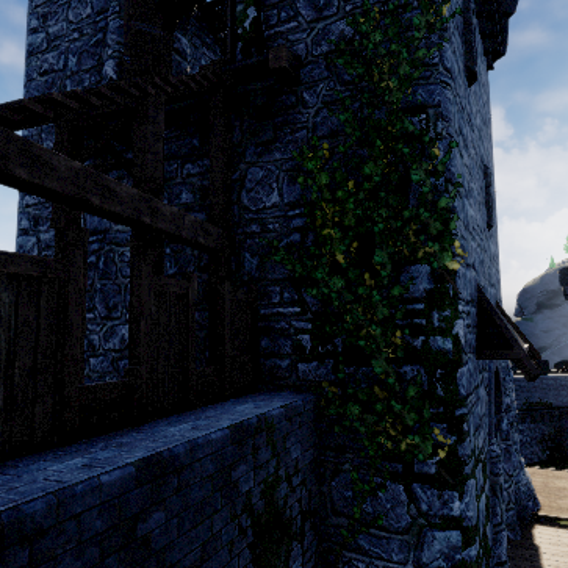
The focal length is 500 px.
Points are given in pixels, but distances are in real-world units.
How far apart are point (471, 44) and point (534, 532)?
1155cm

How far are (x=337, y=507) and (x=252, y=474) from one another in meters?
2.66

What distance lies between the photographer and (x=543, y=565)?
432 inches

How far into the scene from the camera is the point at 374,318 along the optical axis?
756 centimetres

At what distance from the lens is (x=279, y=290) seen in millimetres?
8363

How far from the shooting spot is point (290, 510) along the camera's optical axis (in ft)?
21.6

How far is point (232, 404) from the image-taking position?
6.72 meters

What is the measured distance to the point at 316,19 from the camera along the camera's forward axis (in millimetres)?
8441

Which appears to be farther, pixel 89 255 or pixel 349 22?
pixel 89 255

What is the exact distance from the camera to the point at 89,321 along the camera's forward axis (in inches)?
405

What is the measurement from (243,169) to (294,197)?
1.20 meters

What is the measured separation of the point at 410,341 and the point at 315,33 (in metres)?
5.37

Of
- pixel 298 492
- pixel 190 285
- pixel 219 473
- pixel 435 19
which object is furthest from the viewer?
pixel 435 19

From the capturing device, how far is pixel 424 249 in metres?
7.34

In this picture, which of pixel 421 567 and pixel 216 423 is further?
pixel 421 567

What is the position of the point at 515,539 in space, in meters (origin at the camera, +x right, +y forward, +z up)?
(5.53, 12.23, -6.09)

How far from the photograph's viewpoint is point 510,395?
14382mm

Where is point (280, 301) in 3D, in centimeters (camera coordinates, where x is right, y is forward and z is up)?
(-7, 834, -28)

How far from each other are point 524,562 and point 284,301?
827 centimetres

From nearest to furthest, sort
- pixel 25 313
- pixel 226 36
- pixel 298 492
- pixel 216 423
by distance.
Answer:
pixel 25 313
pixel 216 423
pixel 298 492
pixel 226 36

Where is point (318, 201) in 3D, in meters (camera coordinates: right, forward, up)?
(0.53, 7.92, 1.32)

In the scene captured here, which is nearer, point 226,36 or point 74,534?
point 74,534

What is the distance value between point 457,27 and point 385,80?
2555mm
